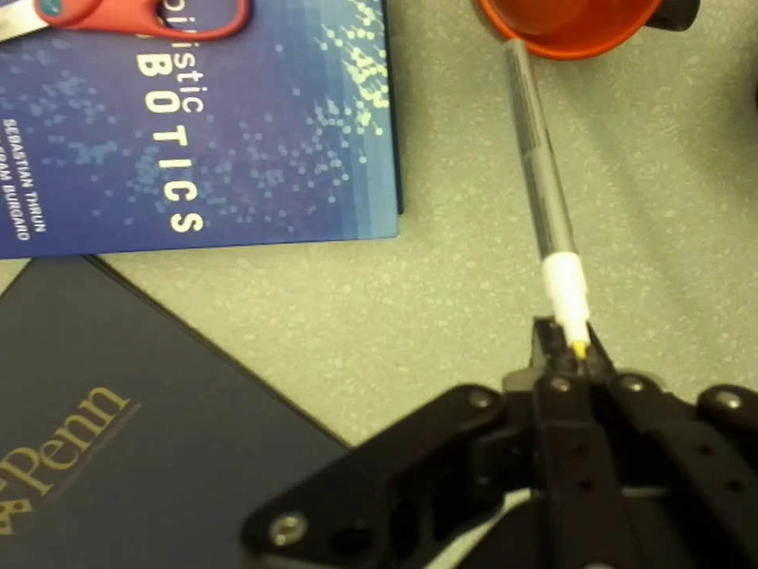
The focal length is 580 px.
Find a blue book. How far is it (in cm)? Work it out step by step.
Pixel: (136, 143)
Edges: (164, 40), (175, 248)
Span in the image = sqrt((175 - 164)**2 + (248 - 40)**2) = 208 px
True span ~ 10.7 cm
Depth = focal length * true span / span in the image = 580 * 10.7 / 208 = 29.8 cm
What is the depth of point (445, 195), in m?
0.357
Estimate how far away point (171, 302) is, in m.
0.369
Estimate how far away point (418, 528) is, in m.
0.104
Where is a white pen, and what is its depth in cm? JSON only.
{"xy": [564, 281], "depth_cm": 16.3}
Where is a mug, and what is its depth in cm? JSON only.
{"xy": [568, 28], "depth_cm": 30.2}
